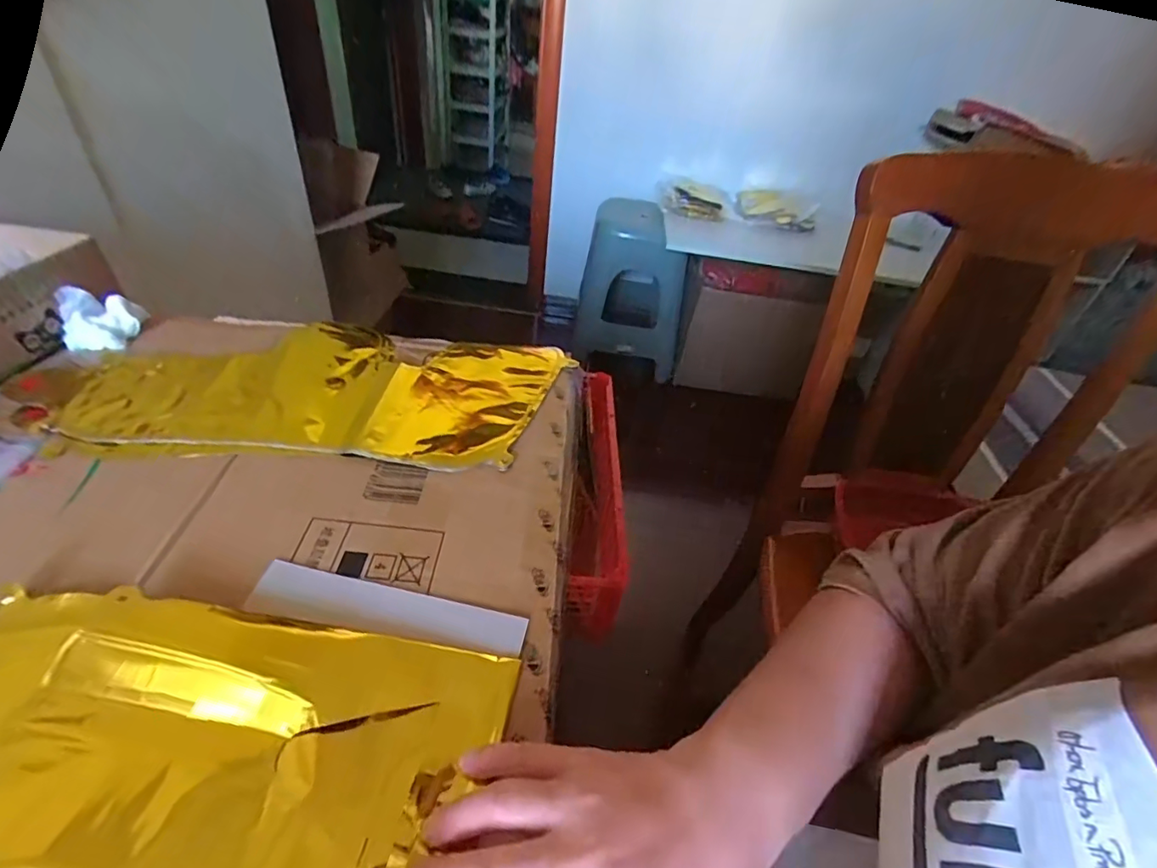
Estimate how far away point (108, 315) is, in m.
0.45
